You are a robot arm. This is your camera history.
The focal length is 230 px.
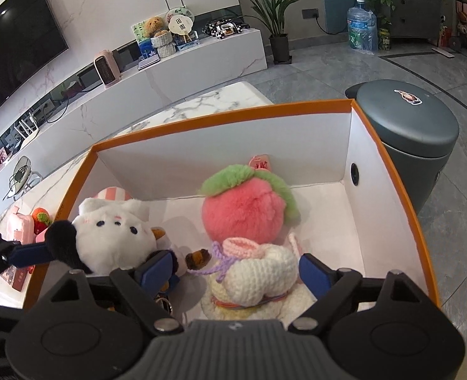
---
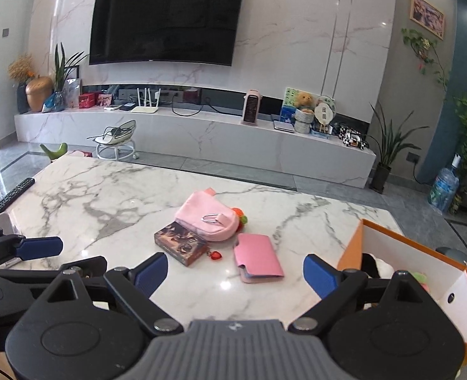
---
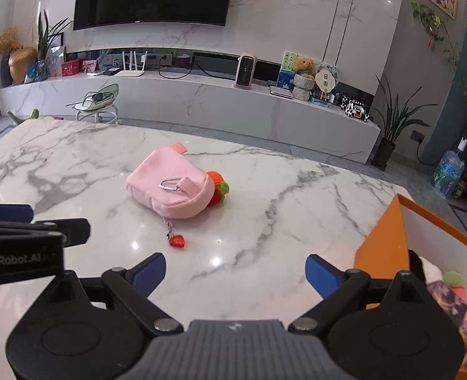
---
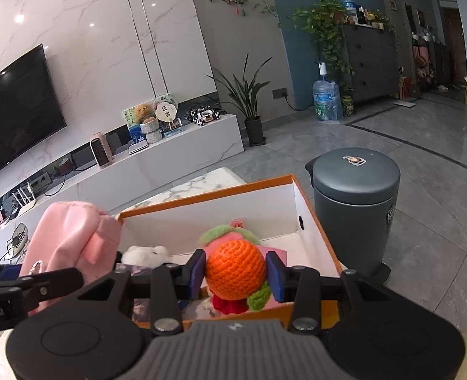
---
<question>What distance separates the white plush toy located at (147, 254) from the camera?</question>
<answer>29.3 centimetres</answer>
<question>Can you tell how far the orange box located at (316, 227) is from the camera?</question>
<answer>26.0 centimetres</answer>
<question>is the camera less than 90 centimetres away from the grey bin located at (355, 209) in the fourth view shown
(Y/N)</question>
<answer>Y</answer>
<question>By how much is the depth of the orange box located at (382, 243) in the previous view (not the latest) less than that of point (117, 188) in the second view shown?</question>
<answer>34.5 centimetres</answer>
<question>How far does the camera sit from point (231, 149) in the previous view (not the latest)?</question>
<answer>50.0 centimetres</answer>
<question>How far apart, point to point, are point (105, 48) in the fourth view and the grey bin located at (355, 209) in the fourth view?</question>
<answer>185.9 centimetres</answer>
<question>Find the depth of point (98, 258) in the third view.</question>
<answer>24.2 centimetres</answer>
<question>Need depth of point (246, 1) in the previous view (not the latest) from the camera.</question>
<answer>121.7 centimetres</answer>
